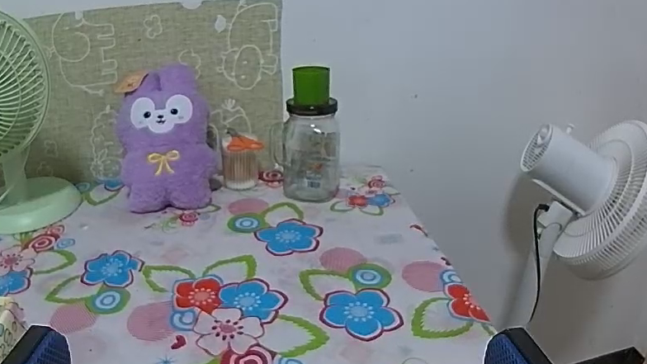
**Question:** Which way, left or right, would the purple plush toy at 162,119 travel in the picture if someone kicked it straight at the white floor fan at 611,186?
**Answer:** Right

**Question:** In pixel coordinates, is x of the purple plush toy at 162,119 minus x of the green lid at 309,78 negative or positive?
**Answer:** Negative

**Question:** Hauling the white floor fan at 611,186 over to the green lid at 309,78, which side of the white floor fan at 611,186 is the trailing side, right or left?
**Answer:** Right

